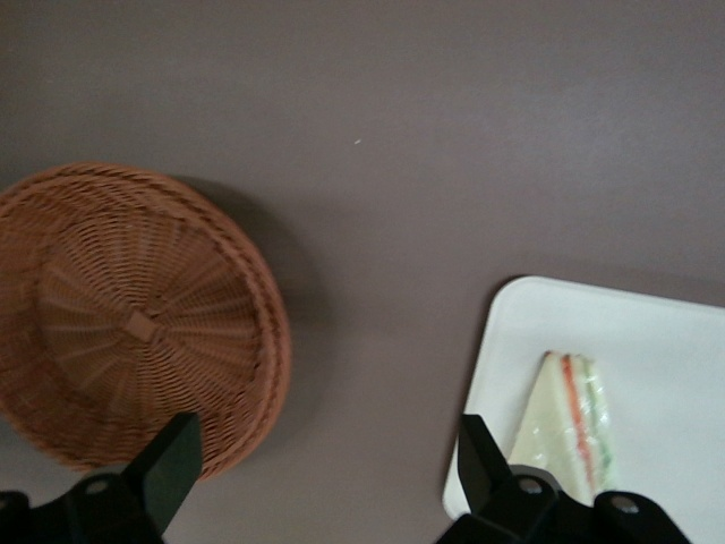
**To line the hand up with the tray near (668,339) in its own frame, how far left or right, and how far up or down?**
28.5cm to the right, then 4.0cm down

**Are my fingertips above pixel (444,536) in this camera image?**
yes

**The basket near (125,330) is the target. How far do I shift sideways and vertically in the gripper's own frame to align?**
21.0cm to the left, then 3.7cm down

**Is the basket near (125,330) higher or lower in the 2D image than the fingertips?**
higher

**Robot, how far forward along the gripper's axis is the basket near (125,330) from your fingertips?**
24.1cm

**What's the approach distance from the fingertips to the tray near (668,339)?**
22.1cm

